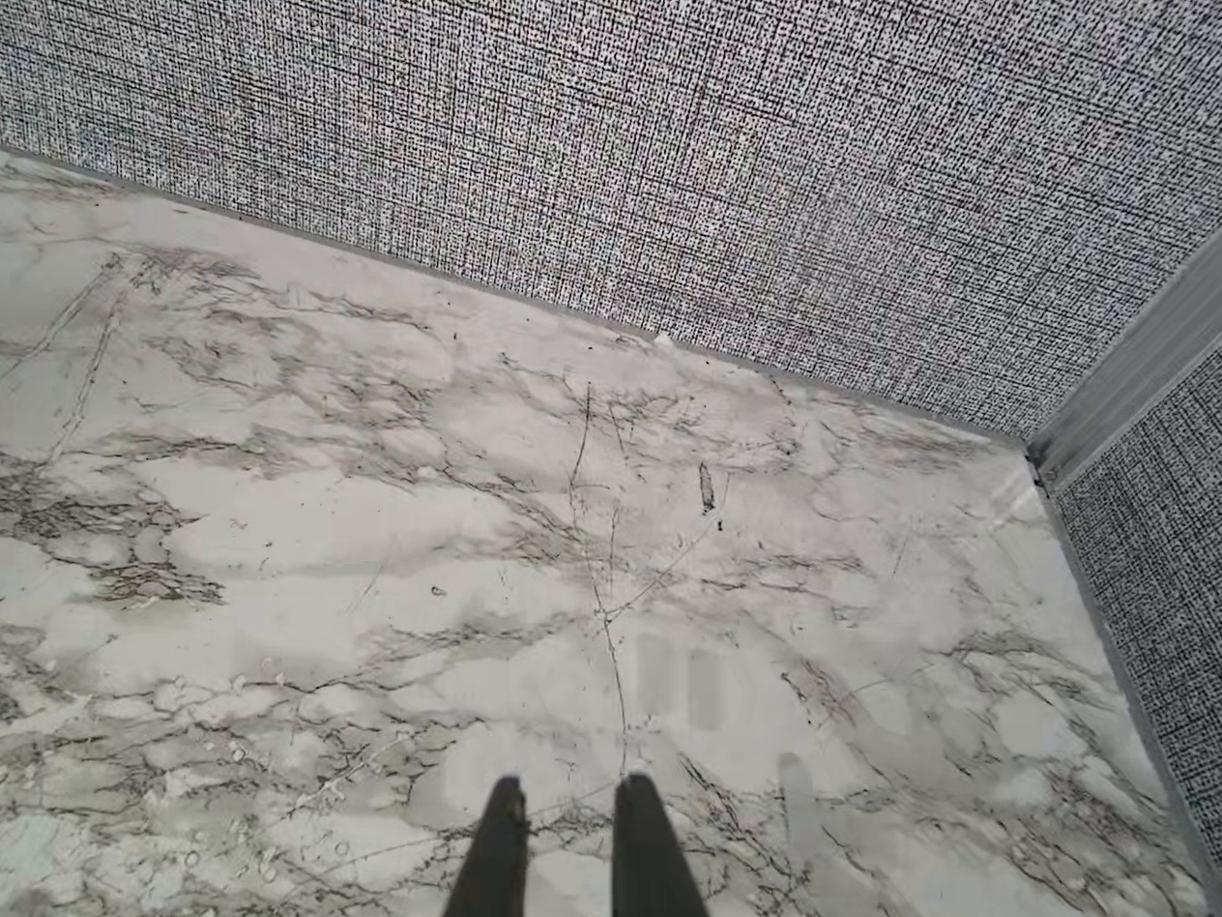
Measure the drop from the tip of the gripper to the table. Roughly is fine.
To bring its tips level with the table, the hand must descend 23 cm.
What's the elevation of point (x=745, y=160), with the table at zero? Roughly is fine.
Relative to the table, the height of point (x=745, y=160) is 14 cm.
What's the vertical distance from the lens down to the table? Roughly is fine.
The lens's height over the table is 33 cm.
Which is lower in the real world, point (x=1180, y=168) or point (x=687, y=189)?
Of point (x=1180, y=168) and point (x=687, y=189), point (x=687, y=189) is lower.
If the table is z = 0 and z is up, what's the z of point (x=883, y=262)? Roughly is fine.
Measured up from the table, point (x=883, y=262) is at 10 cm.
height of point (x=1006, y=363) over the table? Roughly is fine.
Relative to the table, the height of point (x=1006, y=363) is 5 cm.
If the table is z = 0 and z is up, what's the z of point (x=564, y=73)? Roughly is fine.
Relative to the table, the height of point (x=564, y=73) is 16 cm.
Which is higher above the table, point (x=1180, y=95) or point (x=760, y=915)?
The one that's higher is point (x=1180, y=95).
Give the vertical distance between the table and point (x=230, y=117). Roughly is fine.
Relative to the table, the height of point (x=230, y=117) is 6 cm.
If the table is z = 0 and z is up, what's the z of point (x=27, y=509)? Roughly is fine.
Point (x=27, y=509) is 0 cm above the table.
